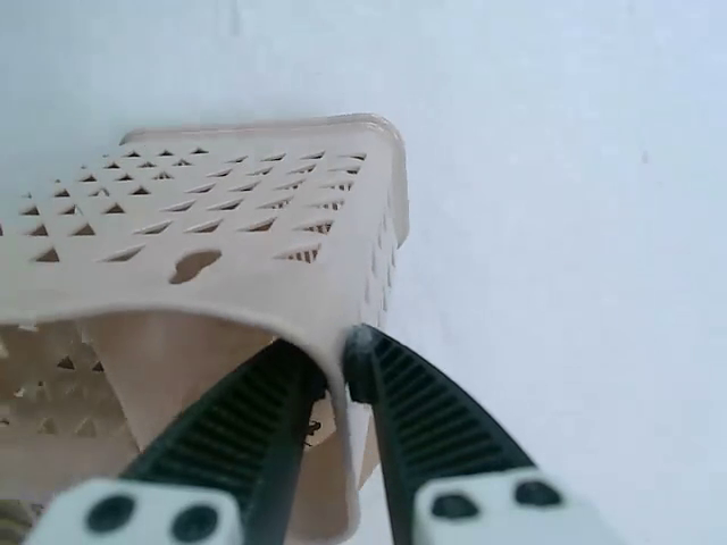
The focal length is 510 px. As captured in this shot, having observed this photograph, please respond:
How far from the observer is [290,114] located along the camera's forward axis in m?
0.30

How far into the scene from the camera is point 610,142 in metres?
0.29

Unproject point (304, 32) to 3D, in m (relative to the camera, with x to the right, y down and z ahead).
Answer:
(-0.030, -0.134, 0.297)

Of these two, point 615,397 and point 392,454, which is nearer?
point 392,454

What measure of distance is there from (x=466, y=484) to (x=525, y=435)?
0.24m

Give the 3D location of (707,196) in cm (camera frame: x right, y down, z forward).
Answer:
(19.9, -3.9, 29.4)

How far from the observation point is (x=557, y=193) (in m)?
0.29

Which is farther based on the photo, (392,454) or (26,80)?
(26,80)

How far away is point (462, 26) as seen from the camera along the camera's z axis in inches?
11.67

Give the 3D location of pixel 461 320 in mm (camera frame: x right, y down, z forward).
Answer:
(59, 31, 294)

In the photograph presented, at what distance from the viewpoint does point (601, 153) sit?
0.29m

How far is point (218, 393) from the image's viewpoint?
0.10m

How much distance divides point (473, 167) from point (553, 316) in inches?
3.79

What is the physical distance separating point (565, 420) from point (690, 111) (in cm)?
19.0

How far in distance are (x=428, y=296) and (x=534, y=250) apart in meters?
0.07

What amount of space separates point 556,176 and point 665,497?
0.19 meters

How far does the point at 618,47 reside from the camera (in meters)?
0.29

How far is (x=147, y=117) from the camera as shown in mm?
296

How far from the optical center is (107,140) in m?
0.30

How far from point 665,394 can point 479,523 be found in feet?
0.89
